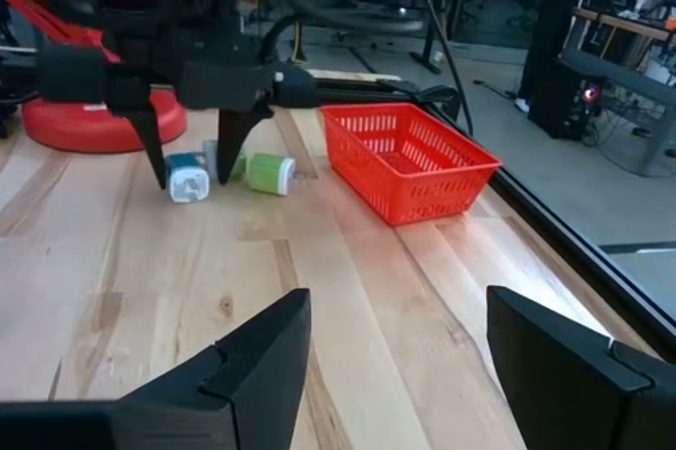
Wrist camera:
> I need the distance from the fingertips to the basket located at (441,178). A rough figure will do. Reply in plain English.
The gap between the jaw tips and the basket located at (441,178) is about 257 millimeters.
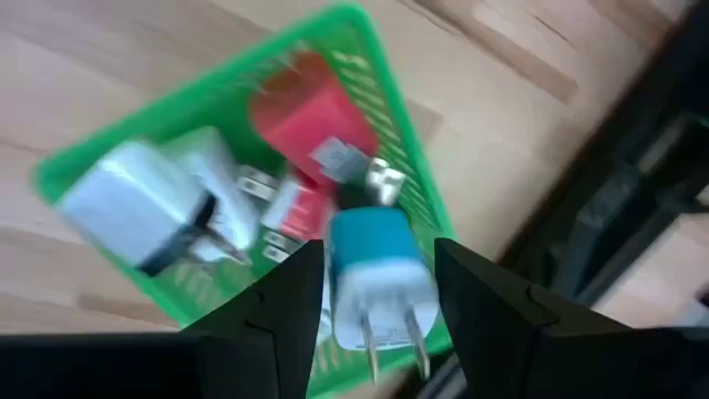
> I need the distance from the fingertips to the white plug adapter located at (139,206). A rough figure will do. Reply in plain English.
The gap between the jaw tips and the white plug adapter located at (139,206) is about 74 millimeters.
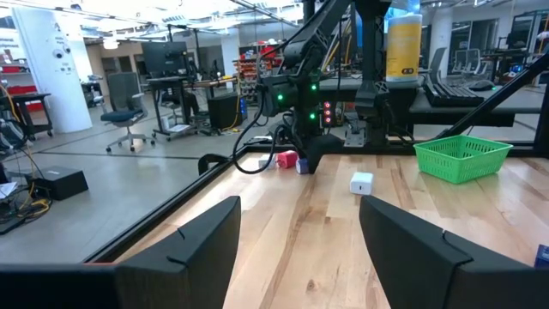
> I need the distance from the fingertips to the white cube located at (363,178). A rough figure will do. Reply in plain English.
The gap between the jaw tips and the white cube located at (363,178) is about 440 millimeters.
